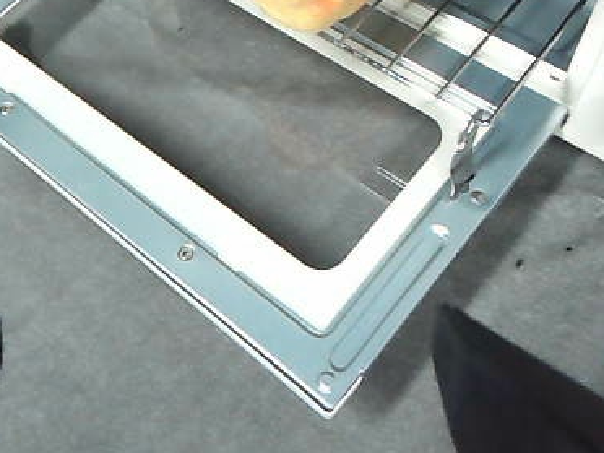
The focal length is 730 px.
Input: Do we move right or left to line up with the cream-white boxy Toshiba toaster oven?
Output: right
Input: Depth reading at the cream-white boxy Toshiba toaster oven?
Output: 0.361m
